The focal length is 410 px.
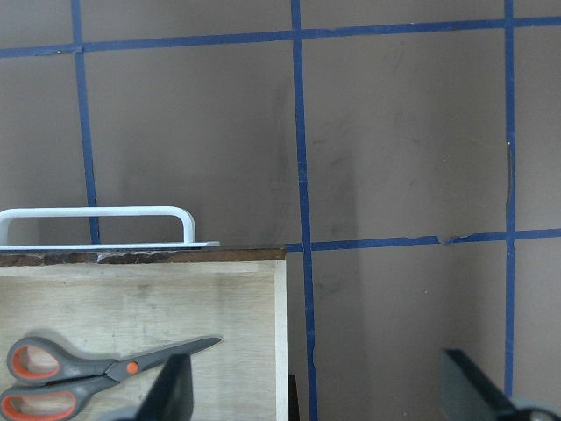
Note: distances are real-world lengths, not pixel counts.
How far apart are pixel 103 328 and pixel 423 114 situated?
0.399 meters

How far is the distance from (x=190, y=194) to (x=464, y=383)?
0.387 meters

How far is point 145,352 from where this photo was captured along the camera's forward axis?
0.368 m

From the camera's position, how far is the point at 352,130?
461 millimetres

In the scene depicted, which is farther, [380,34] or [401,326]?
[401,326]

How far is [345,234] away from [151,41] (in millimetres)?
309

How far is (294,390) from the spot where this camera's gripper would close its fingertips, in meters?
0.354

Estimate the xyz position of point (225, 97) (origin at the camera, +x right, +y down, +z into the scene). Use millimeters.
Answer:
(-67, -124, 457)

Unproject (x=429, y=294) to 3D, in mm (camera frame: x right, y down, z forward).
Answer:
(171, 102, 480)

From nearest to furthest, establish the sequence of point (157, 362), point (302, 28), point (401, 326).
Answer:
point (157, 362) → point (302, 28) → point (401, 326)

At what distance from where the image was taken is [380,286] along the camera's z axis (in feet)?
1.572

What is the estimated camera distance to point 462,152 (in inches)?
18.28

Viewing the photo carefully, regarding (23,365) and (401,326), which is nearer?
(23,365)

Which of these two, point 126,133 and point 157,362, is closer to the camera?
point 157,362

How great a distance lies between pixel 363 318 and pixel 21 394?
352mm

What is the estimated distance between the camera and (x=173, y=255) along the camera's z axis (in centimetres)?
30.4

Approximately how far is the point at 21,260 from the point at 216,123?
240mm

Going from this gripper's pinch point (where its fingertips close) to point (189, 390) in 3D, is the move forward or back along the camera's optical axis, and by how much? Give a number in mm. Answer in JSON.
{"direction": "back", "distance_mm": 18}

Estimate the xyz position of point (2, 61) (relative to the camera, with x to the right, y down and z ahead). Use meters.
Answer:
(-0.318, -0.164, 0.451)

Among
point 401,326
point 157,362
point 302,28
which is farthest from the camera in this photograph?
point 401,326

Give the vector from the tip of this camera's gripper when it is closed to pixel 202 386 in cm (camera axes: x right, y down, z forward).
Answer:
(-8.7, 10.2, 20.7)

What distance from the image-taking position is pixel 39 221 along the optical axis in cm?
46.9

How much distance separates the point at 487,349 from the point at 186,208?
398 mm

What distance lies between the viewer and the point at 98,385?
0.359 m

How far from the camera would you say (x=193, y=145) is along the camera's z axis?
46.2cm

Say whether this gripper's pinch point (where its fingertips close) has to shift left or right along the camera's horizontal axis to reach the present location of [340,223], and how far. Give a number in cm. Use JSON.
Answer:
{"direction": "right", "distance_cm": 5.3}

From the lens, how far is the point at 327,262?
0.476 m
